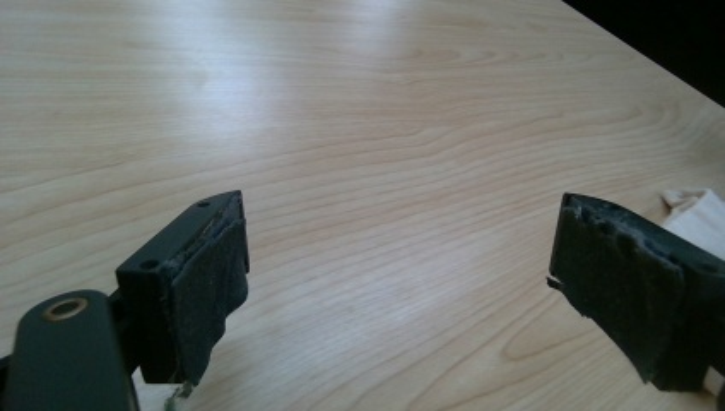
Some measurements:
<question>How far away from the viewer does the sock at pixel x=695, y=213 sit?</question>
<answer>9.1 inches</answer>
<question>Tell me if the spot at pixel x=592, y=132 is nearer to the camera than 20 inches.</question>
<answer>yes</answer>
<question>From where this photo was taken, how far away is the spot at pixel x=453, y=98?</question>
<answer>10.7 inches</answer>
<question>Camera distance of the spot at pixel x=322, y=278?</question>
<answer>5.6 inches</answer>
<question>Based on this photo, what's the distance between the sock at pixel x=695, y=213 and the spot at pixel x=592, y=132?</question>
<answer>3.9 inches</answer>
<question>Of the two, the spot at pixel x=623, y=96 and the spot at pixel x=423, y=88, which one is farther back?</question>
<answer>the spot at pixel x=623, y=96</answer>
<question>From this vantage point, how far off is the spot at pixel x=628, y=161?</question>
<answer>11.4 inches</answer>
